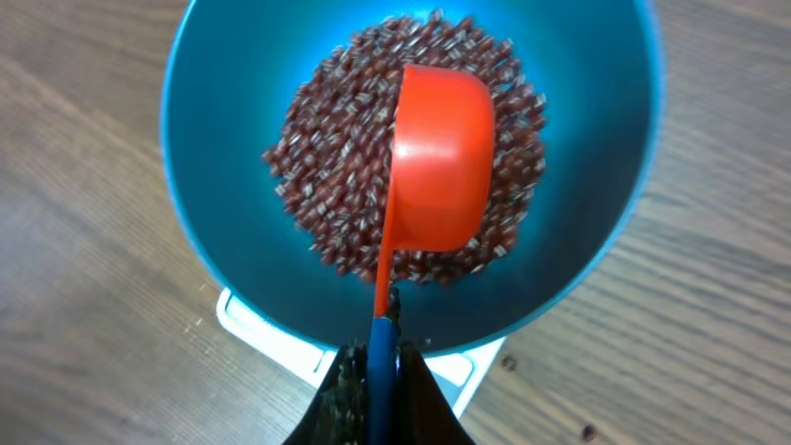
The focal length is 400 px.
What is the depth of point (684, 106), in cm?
20.3
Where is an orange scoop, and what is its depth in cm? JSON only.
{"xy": [443, 137], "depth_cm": 11.3}
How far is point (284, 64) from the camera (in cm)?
19.0
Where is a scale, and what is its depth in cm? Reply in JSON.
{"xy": [460, 368], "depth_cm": 20.4}
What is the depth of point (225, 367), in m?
0.256
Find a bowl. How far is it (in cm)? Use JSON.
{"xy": [251, 43], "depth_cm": 17.2}
